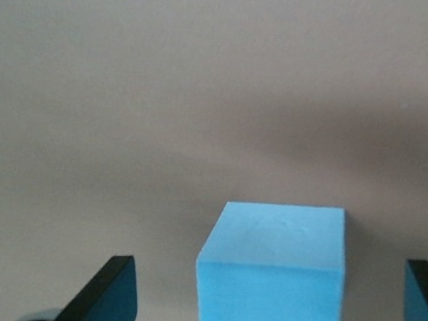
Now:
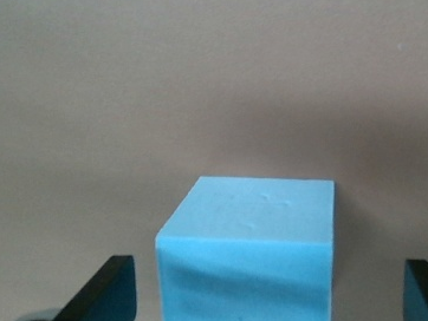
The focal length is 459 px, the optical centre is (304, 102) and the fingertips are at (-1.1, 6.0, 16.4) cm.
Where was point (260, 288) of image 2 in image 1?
[281, 305]
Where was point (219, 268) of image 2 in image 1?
[248, 287]
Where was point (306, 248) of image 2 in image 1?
[321, 272]
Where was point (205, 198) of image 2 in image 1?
[234, 224]
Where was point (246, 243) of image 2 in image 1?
[271, 267]
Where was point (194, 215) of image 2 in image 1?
[226, 239]
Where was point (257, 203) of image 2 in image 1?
[278, 229]
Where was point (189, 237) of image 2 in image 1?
[224, 260]
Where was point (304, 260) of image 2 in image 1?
[319, 282]
